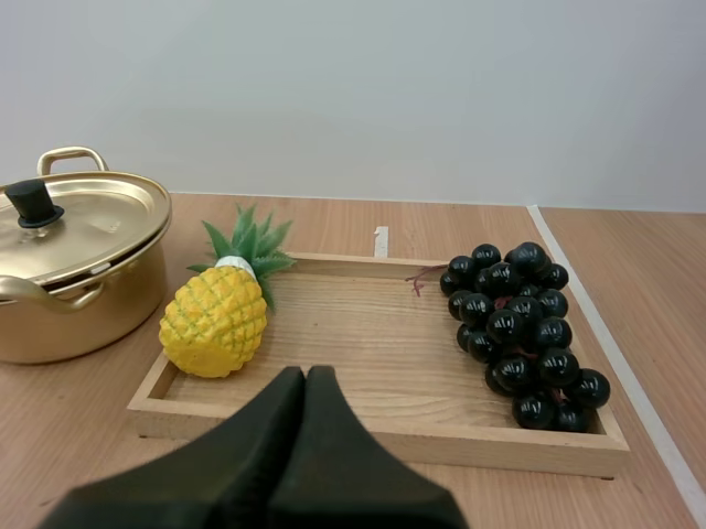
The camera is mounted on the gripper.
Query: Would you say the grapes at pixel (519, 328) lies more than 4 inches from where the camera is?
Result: Yes
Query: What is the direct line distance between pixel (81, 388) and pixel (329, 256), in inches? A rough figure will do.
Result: 8 inches
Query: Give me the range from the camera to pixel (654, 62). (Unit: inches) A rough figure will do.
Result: 15 inches
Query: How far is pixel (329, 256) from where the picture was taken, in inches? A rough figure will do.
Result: 14 inches
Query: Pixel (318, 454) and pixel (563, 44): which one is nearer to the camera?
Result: Pixel (318, 454)
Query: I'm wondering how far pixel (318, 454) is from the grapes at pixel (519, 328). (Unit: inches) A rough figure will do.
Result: 8 inches
